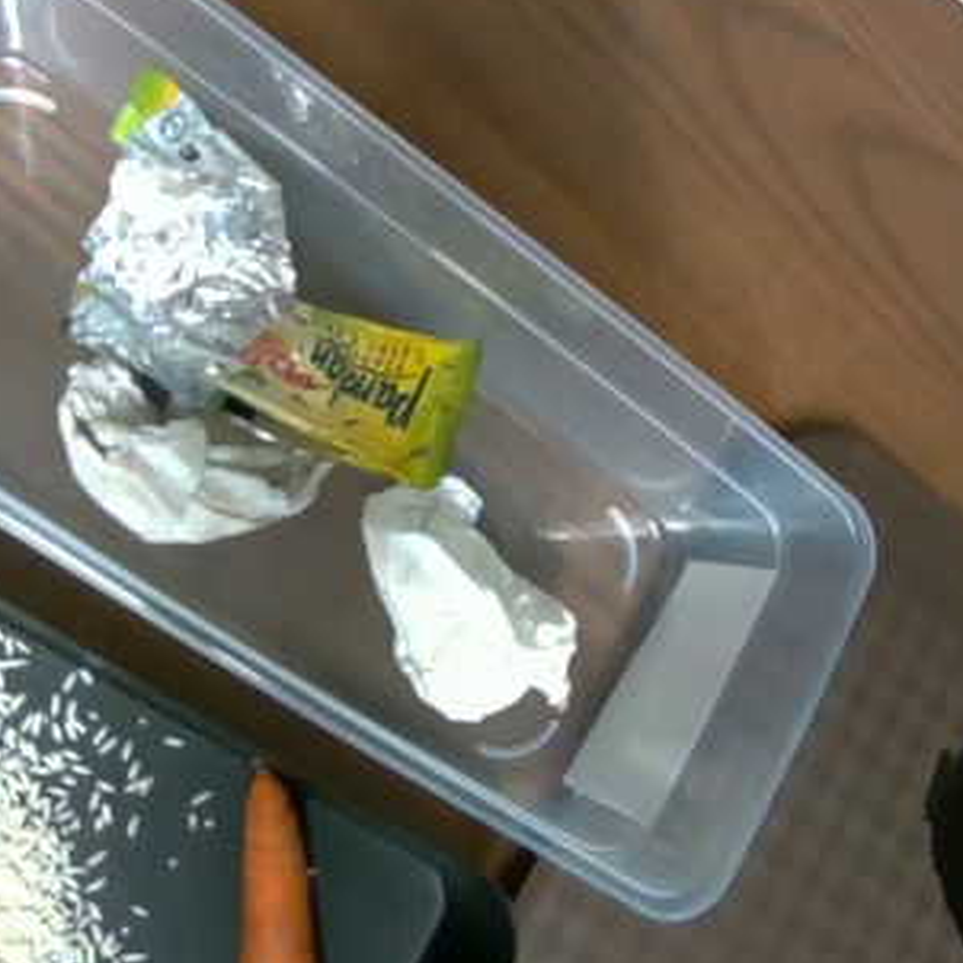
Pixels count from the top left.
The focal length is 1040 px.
need width of the yellow-green wrapper at pixel (359, 382)
In mm, please. -> Approx. 68 millimeters
what is distance of the yellow-green wrapper at pixel (359, 382) to the camera
In mm, please. -> Approx. 322 millimeters
